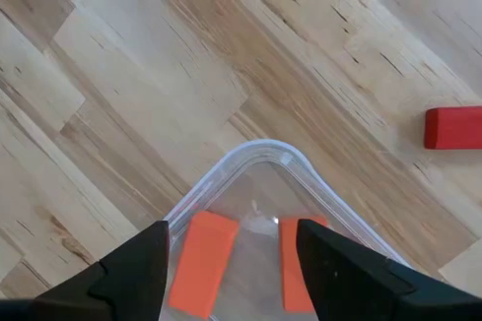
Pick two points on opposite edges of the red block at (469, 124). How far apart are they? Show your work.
Actual size ≈ 2.5 cm
Edge pixels: (469, 106), (469, 149)
Apparent size = 149 - 106 = 43 px
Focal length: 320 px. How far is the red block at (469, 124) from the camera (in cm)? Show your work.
Depth = focal length · actual size / apparent size = 320 · 2.5 / 43 = 18.6 cm
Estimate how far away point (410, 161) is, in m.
0.206
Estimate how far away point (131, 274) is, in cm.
7.0
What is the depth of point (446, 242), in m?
0.208
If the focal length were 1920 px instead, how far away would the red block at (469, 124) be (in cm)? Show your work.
Depth = focal length · actual size / apparent size = 1920 · 2.5 / 43 = 111.6 cm
